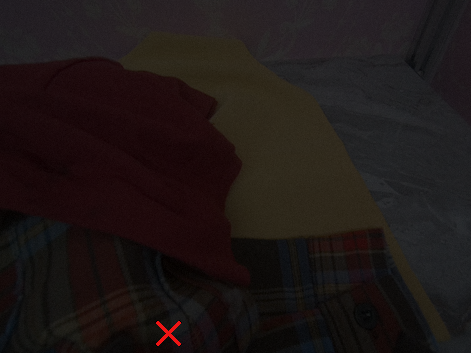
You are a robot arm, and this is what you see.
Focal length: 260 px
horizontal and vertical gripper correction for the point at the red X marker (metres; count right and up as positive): (-0.03, +0.00)
